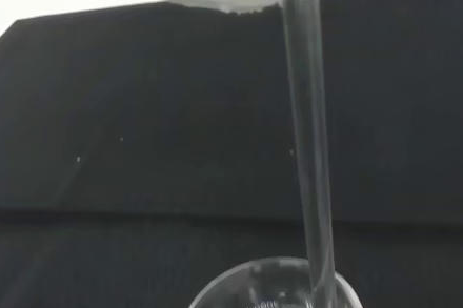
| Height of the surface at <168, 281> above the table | 0.0 cm |
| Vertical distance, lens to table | 28.1 cm |
